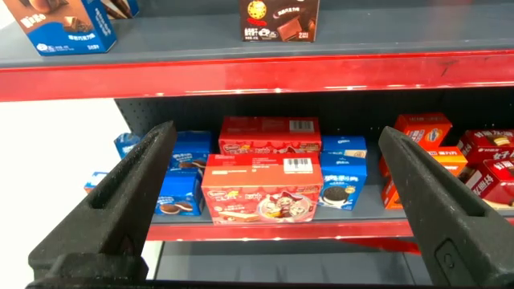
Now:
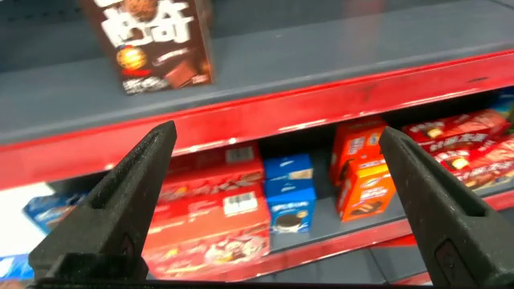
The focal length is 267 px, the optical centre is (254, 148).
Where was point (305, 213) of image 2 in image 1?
[353, 189]
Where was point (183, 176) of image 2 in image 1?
[248, 135]
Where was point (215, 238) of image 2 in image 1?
[272, 188]
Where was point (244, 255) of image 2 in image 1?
[290, 215]
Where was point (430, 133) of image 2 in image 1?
[497, 141]
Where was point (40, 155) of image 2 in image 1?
[176, 74]
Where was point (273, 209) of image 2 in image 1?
[325, 178]
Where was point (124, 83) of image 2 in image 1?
[246, 30]
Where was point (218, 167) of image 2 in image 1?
[281, 133]
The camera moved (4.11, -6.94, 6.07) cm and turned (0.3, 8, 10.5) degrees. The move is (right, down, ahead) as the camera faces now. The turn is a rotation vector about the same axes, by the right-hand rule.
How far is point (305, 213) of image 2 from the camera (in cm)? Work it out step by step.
Match in image 1: (353, 189)
Lens distortion: small
Corrected for the turn = (353, 189) rotated by (-0.3, -8, -10.5) degrees = (318, 174)
Shift in y = 174 - 213 = -39 px
Pixels from centre = 174 - 148 = 26 px
Depth = (focal length × move down - pixels from centre × move ahead) / shift = (267 × (-6.94) - 26 × 6.07) / (-39) = (-1852.98 - 157.82) / (-39) = -2010.8 / (-39) = 51.6 cm
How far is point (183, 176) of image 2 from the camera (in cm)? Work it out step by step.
Match in image 1: (248, 135)
Lens distortion: small
Corrected for the turn = (248, 135) rotated by (-0.3, -8, -10.5) degrees = (208, 141)
Shift in y = 141 - 176 = -35 px
Pixels from centre = 141 - 148 = -7 px
Depth = (focal length × move down - pixels from centre × move ahead) / shift = (267 × (-6.94) - (-7) × 6.07) / (-35) = (-1852.98 - (-42.49)) / (-35) = -1810.49 / (-35) = 51.7 cm
